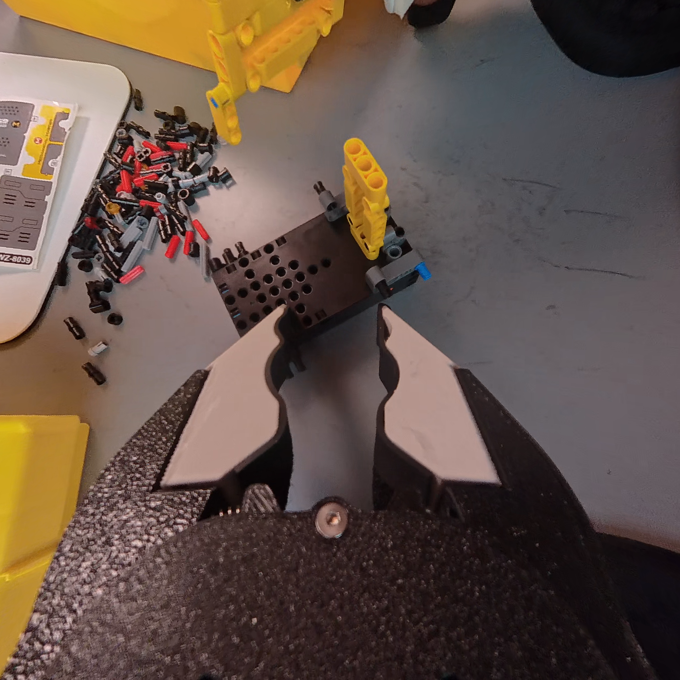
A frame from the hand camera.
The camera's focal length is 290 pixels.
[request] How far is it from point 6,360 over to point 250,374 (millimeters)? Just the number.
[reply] 216
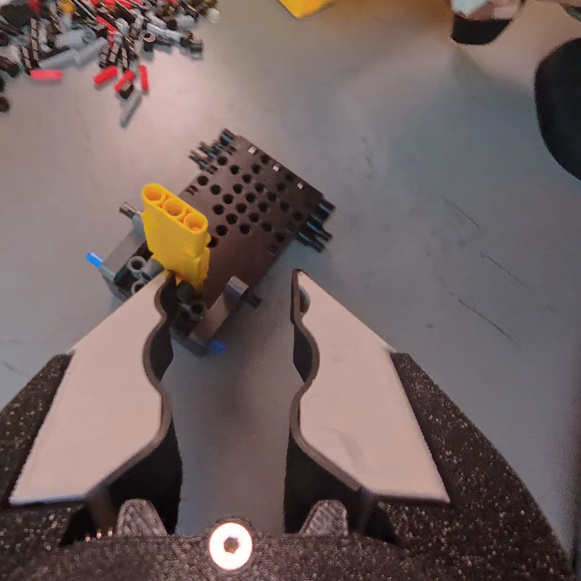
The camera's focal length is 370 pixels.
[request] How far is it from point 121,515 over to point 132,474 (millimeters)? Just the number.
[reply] 7
